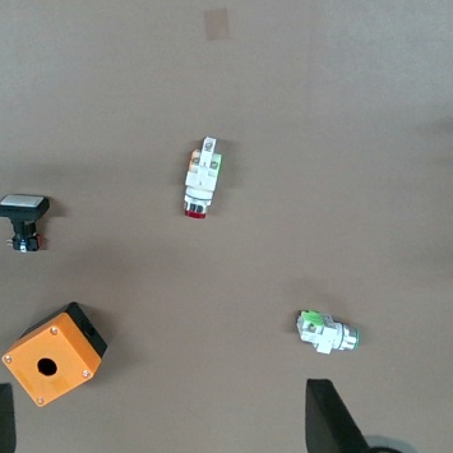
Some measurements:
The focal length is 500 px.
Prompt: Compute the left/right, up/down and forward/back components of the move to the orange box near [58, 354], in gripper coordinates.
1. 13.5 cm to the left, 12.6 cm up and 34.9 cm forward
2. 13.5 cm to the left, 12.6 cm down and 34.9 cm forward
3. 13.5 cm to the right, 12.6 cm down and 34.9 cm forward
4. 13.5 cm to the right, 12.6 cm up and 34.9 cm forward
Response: 2

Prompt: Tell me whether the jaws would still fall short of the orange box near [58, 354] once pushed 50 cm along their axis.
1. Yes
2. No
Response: 2

